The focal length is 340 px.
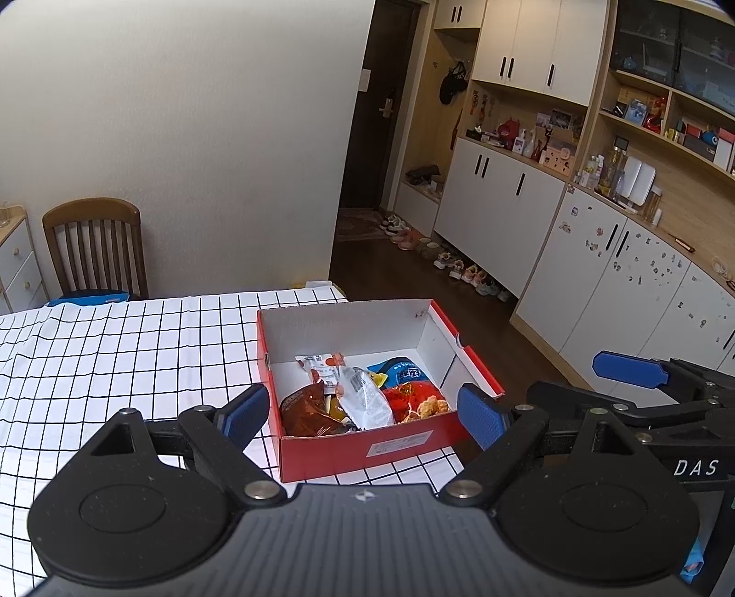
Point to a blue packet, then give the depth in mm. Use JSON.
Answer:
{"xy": [400, 370], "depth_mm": 494}

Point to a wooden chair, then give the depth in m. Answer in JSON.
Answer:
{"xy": [94, 248], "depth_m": 0.951}

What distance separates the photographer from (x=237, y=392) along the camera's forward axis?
0.46 meters

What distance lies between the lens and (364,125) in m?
2.71

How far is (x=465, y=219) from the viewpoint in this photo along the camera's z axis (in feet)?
7.63

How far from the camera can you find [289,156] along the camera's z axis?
1.15 metres

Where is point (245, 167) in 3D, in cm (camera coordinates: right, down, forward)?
(-42.1, -49.2, 110.1)

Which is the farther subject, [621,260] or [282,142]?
[621,260]

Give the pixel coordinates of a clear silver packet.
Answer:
(365,400)

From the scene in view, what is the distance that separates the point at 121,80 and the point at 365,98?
7.451ft

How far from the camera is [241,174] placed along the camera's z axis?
1110 millimetres

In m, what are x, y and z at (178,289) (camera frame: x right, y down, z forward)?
(-0.750, -0.066, 1.247)

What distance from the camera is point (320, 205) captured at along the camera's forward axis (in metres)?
1.33

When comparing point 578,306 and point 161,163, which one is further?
point 578,306

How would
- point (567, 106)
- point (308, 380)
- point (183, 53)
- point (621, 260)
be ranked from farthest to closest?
point (567, 106), point (621, 260), point (183, 53), point (308, 380)

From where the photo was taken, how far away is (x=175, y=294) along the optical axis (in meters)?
1.25

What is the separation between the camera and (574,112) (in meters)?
1.60

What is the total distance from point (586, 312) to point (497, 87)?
1.60m

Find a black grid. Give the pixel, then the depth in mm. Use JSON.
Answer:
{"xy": [115, 349], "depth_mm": 457}

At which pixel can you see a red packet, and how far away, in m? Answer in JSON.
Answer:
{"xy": [414, 400], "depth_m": 0.425}

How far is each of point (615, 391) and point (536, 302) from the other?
71.6 cm

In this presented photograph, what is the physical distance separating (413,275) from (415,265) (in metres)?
0.16

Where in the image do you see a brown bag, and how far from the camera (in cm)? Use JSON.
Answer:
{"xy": [308, 409], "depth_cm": 37.8}
